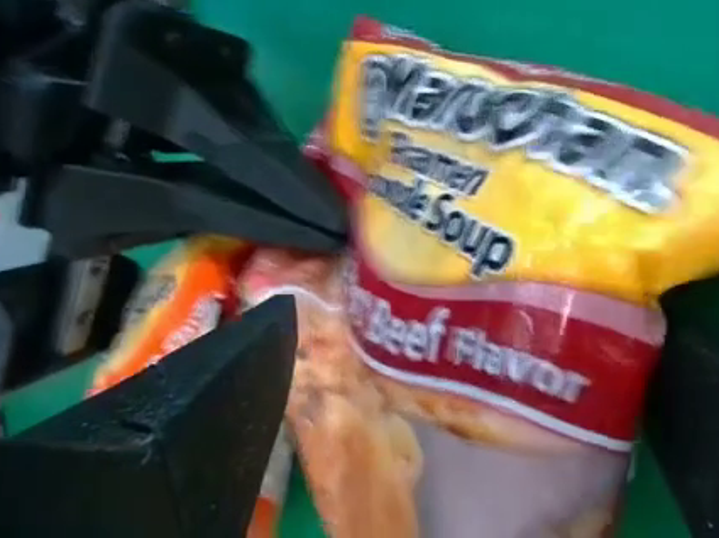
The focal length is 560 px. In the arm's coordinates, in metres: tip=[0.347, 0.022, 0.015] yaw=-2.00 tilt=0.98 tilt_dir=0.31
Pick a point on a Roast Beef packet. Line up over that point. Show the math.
Roast Beef packet: at (521, 251)
Going straight down, the gripper lands at: (468, 327)
Error right in the image ≈ 0.021 m
Error up in the image ≈ 0.009 m
Image right, in the arm's axes = (cos(yaw), sin(yaw)) = (cos(-2.00), sin(-2.00)) = (-0.416, -0.909)
Image up, in the arm's axes = (-sin(yaw), cos(yaw)) = (0.909, -0.416)
Move = error right × image right + error up × image up = 0.021 × (-0.416, -0.909) + 0.009 × (0.909, -0.416) = (-0.001, -0.023) m
Goal = tip + move = (0.347, 0.022) + (-0.001, -0.023) = (0.346, -0.001) m
Length of the move = √((-0.001)² + (-0.023)²) = 0.023 m
Already lined up (within 0.02 m)? 0.023 ≥ 0.02, so no
